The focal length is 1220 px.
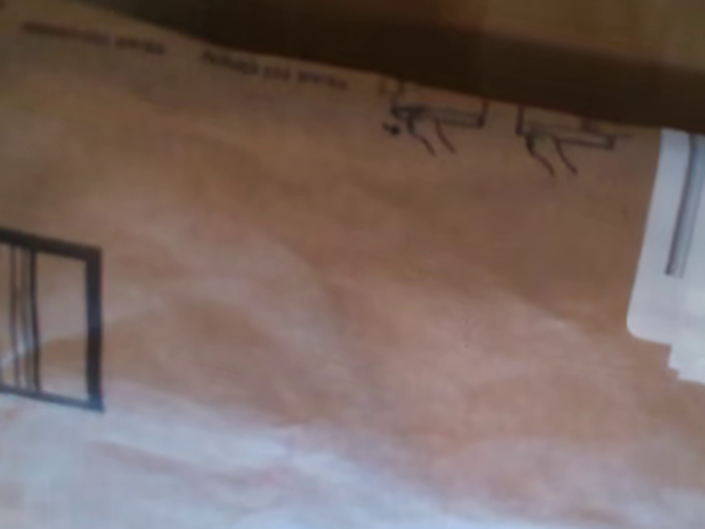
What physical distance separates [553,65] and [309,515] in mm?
122

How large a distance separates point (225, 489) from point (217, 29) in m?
0.12

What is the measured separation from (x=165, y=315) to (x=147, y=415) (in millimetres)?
28

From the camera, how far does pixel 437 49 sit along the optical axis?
0.30m

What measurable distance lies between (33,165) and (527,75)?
125 mm

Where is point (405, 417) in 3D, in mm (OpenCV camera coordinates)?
(11, 31, 248)

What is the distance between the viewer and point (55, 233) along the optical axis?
23.8 cm

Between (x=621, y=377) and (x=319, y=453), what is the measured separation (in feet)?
0.21

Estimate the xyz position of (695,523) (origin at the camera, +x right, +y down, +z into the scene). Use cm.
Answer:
(7.2, 5.4, 25.3)

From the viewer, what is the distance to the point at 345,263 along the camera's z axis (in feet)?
0.77

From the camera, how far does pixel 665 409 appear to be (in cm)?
24.1

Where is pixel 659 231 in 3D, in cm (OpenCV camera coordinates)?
(5.7, -0.6, 22.7)

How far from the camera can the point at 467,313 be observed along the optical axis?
0.23 meters

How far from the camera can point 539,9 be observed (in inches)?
11.46

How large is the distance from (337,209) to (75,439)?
86 mm

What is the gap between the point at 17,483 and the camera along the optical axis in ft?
0.93

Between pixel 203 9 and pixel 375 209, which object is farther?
pixel 203 9

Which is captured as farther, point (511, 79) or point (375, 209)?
point (511, 79)

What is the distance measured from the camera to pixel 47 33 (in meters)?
0.23

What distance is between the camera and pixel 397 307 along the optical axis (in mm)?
236
